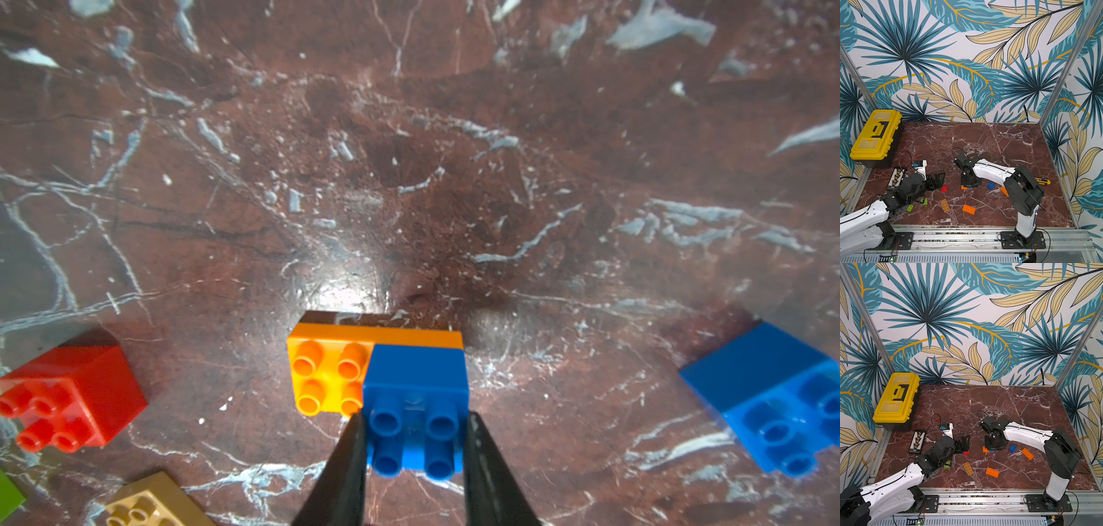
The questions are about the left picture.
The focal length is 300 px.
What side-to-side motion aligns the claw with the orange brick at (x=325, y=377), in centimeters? Left: 3.3 centimeters.
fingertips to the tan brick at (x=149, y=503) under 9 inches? Yes.
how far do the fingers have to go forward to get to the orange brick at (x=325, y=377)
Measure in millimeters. About 16 millimeters.
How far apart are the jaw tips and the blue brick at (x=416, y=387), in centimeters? About 2.0 centimeters.
